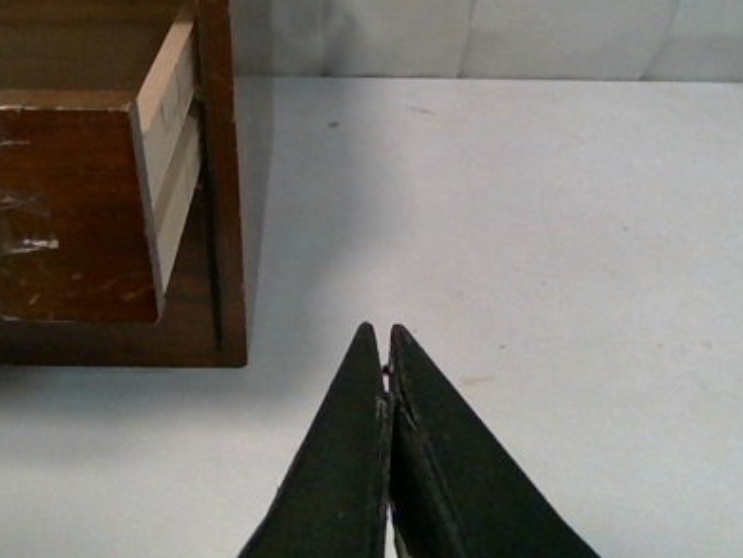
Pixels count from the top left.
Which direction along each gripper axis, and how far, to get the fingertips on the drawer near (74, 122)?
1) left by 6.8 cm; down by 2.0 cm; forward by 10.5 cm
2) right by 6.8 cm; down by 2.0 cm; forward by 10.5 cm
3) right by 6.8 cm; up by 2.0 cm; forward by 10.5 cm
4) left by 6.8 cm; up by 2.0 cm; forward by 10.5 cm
1)
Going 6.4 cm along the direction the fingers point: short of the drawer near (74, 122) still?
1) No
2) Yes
2)
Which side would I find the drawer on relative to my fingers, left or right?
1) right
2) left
2)
